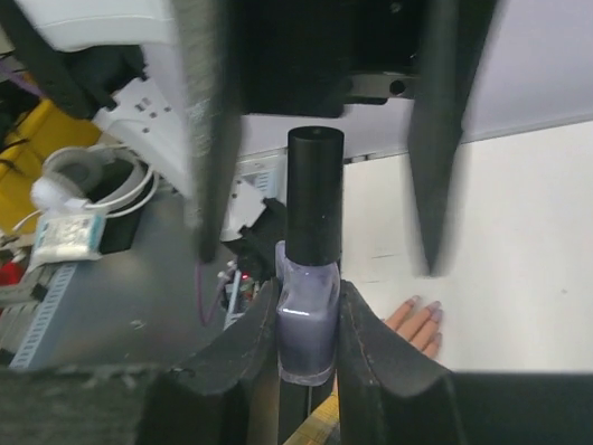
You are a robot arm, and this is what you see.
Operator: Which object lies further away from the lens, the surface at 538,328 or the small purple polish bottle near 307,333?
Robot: the surface at 538,328
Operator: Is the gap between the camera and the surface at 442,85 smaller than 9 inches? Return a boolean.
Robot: true
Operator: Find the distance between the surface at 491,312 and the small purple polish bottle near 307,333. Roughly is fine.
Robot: 18 inches
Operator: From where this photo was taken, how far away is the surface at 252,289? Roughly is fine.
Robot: 25 inches
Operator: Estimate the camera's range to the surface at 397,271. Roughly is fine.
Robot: 23 inches
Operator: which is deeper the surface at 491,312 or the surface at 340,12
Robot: the surface at 491,312
